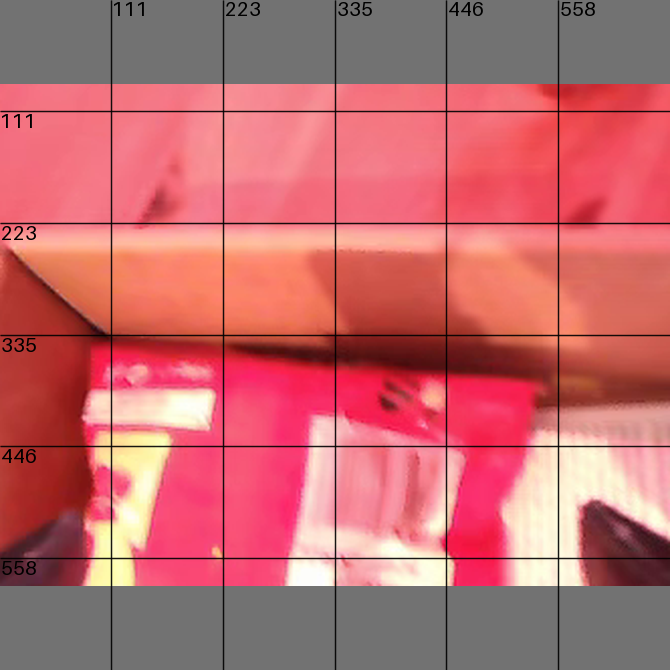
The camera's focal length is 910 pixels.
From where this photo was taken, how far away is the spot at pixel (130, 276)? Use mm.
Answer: ~222 millimetres.
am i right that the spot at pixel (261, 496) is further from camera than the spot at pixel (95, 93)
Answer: No.
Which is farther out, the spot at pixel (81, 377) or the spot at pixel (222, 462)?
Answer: The spot at pixel (81, 377).
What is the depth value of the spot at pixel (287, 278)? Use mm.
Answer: ~208 millimetres.
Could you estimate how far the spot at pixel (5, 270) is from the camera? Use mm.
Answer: ~219 millimetres.
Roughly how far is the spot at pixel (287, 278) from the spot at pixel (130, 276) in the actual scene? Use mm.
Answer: ~42 millimetres.
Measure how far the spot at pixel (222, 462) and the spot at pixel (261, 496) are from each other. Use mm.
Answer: ~13 millimetres.
